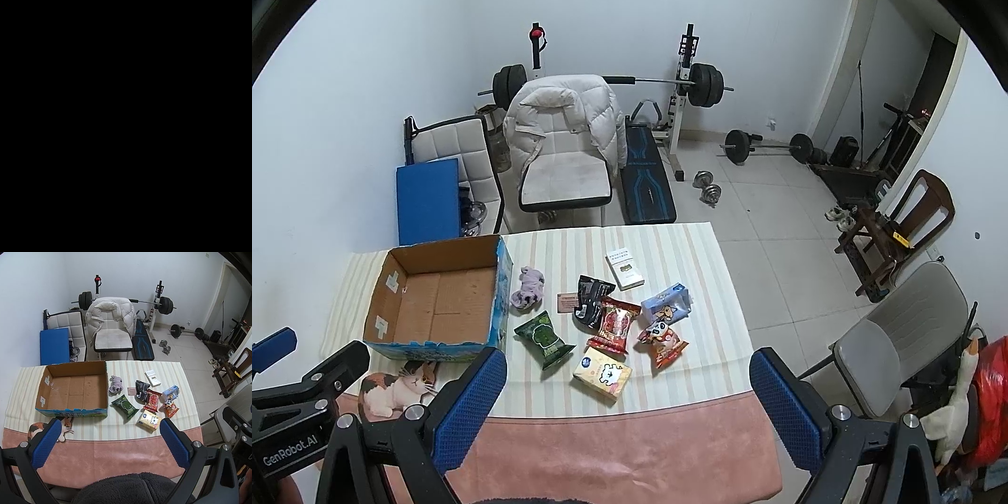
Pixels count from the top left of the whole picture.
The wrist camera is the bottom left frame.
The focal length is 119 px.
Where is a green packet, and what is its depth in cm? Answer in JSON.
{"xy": [125, 406], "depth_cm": 54.3}
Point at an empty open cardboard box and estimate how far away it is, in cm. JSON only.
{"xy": [73, 387], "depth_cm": 60.0}
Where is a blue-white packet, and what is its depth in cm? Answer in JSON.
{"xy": [171, 394], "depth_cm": 57.8}
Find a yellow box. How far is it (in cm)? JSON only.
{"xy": [149, 420], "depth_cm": 50.6}
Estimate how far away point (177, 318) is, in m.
2.02
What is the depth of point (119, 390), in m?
0.61
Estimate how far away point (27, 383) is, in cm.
61.3
